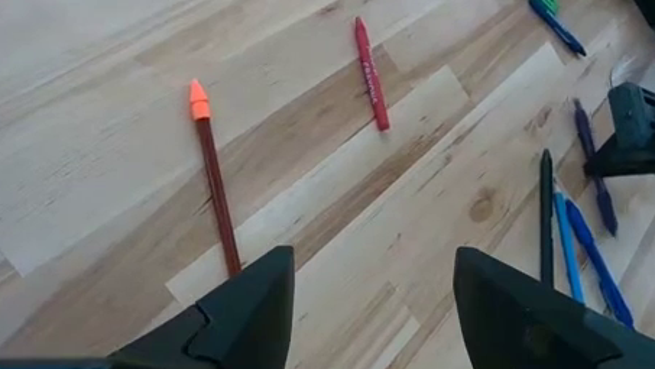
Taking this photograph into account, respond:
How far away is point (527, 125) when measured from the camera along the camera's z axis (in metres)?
0.420

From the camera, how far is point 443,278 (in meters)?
0.341

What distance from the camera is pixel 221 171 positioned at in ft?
0.924

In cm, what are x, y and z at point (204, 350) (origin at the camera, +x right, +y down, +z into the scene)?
(-1.6, 2.2, 6.1)

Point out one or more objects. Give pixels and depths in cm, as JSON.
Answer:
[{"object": "red-brown pencil", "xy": [214, 177], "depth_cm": 27.6}, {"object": "red crayon", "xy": [369, 71], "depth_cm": 34.5}]

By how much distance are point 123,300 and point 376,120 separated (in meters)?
0.202

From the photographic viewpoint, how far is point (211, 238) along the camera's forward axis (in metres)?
0.271

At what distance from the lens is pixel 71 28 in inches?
10.22

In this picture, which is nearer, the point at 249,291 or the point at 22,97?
the point at 249,291

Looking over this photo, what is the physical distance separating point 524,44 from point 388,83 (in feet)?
0.578

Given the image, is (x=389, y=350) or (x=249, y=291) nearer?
(x=249, y=291)

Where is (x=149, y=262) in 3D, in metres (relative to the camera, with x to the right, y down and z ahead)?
(-0.095, 0.042, 0.253)

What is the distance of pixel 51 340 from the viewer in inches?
8.88

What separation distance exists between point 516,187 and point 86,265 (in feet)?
1.077

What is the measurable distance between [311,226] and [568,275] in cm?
25.0

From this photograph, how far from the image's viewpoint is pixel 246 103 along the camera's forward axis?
0.298 metres

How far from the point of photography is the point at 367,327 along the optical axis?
0.998ft

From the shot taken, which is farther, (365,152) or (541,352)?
(365,152)
